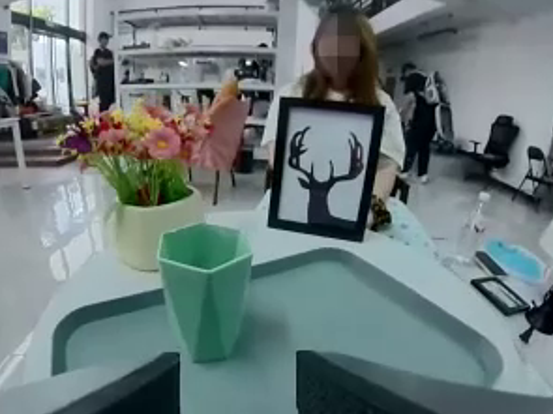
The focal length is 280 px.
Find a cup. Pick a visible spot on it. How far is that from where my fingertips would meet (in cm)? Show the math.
Where the fingertips would meet: pixel (256, 348), depth ≈ 11.0 cm
Cup: pixel (203, 289), depth ≈ 17.2 cm
Ahead = object depth − fingertip depth = 17.2 − 11.0 = 6.2 cm
Right of the fingertips ≈ -2.9 cm
Down from the fingertips ≈ -0.9 cm
Distance = √(ahead² + right² + down²) = √(6.2² + (-2.9)² + (-0.9)²) = 6.9 cm
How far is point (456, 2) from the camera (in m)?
2.927
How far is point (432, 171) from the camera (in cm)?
413.4
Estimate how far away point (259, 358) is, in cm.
21.5
